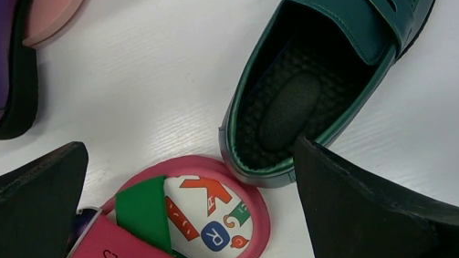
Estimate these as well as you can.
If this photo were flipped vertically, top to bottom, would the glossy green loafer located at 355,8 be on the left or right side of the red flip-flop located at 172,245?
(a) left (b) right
b
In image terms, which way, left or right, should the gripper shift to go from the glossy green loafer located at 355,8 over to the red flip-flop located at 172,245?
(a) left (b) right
a
